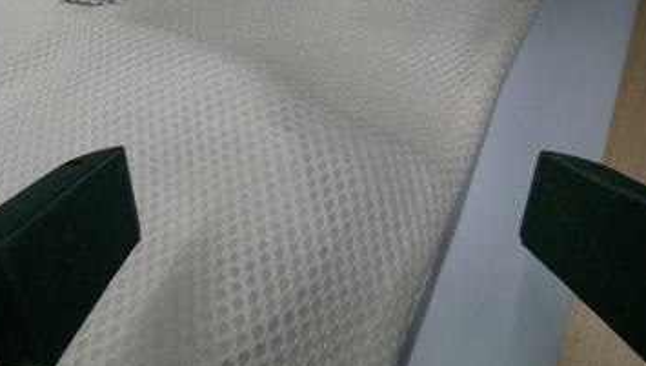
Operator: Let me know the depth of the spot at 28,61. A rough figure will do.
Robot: 16 cm
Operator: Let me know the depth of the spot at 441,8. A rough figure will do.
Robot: 20 cm
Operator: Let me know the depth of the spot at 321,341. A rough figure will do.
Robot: 12 cm
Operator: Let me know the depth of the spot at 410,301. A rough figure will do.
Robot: 13 cm
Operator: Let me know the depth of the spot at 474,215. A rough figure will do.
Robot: 15 cm
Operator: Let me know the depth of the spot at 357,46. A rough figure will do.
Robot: 19 cm
